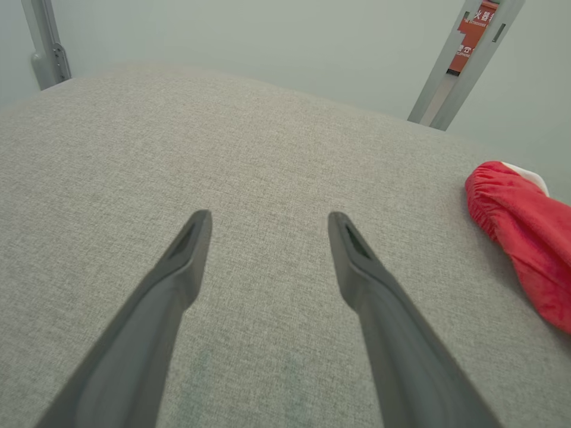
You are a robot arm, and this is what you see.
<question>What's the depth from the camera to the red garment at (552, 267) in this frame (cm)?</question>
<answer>20.0 cm.</answer>
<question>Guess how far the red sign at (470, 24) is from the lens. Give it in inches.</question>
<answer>23.0 in.</answer>
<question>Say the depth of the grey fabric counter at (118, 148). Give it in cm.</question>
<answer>24.4 cm.</answer>
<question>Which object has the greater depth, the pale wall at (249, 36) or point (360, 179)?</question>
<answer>The pale wall at (249, 36).</answer>
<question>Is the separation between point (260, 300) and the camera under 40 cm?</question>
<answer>Yep.</answer>
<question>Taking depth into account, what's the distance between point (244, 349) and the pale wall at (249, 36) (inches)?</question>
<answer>27.5 in.</answer>
